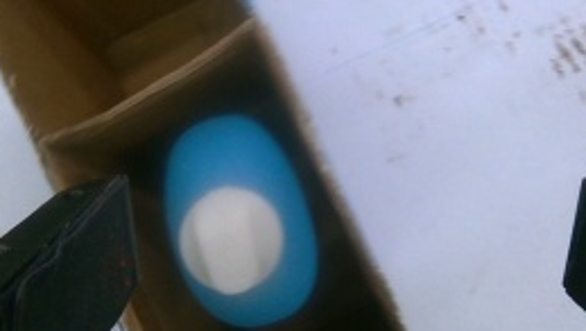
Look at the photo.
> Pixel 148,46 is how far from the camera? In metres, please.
0.353 m.
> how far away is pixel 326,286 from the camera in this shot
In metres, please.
0.340 m.
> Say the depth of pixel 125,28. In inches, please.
13.6 in.
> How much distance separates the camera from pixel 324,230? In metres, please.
0.341 m.
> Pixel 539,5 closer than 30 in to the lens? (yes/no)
Yes.
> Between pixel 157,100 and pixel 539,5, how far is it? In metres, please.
0.290 m.
